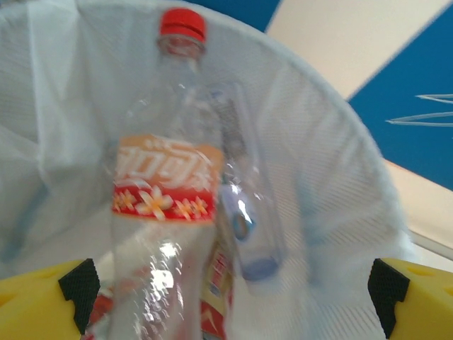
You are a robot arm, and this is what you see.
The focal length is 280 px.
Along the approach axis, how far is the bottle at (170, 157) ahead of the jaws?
65 millimeters
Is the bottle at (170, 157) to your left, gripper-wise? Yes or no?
Yes
